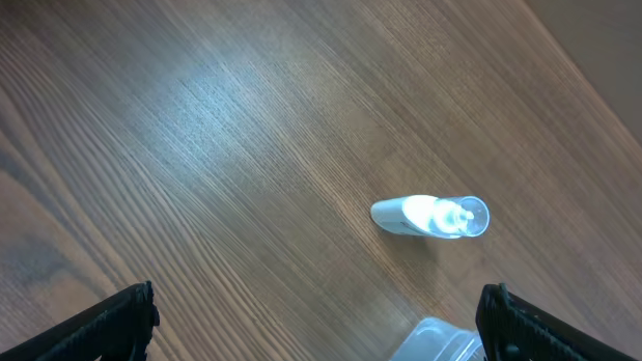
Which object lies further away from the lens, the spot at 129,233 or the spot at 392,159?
The spot at 392,159, it's more distant.
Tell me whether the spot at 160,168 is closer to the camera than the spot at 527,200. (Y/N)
Y
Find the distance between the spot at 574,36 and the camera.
It's roughly 18.1 in from the lens.
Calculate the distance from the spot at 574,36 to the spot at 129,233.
It comes to 23.8 in.
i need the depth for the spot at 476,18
Approximately 17.1 in.
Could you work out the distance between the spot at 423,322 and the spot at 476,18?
Best guess: 15.1 in.
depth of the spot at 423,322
Roughly 14.6 in from the viewpoint.
